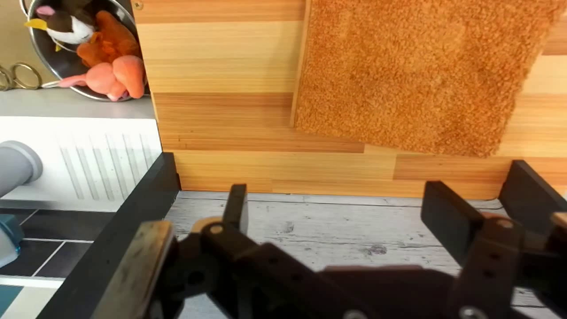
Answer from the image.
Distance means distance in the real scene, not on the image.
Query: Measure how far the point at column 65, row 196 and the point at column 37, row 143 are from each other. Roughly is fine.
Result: They're about 69 millimetres apart.
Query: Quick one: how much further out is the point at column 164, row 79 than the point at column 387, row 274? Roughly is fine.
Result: Around 208 millimetres, I think.
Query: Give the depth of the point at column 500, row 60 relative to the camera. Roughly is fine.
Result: Its depth is about 252 millimetres.
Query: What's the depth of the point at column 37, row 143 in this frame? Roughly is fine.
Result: About 346 millimetres.
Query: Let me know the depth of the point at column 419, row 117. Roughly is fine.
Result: Looks like 280 millimetres.
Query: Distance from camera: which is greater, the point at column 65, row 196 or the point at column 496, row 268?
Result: the point at column 65, row 196
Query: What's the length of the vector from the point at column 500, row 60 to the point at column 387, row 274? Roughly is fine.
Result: Roughly 240 millimetres.
